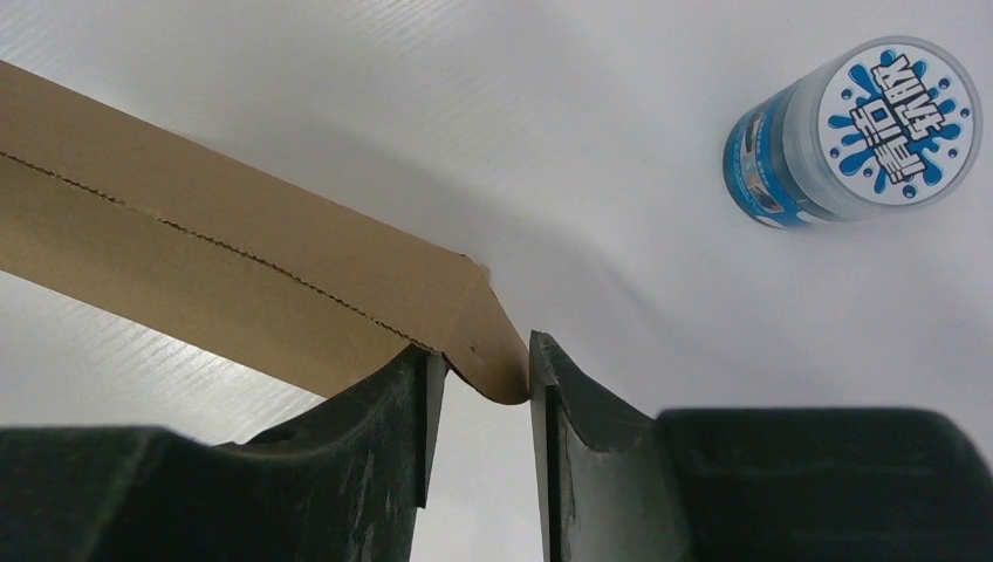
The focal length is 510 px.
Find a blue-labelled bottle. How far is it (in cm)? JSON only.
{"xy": [853, 149], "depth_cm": 17.7}
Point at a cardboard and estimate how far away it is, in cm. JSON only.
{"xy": [228, 242], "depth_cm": 12.2}
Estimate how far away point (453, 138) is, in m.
0.24
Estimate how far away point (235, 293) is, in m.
0.18
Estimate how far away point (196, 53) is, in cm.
23.5
